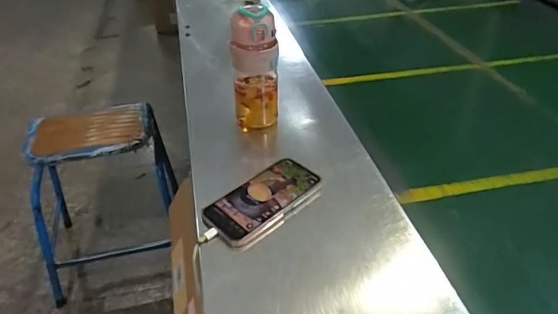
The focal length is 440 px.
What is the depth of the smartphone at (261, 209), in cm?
59.7
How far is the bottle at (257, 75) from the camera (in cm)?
72.7
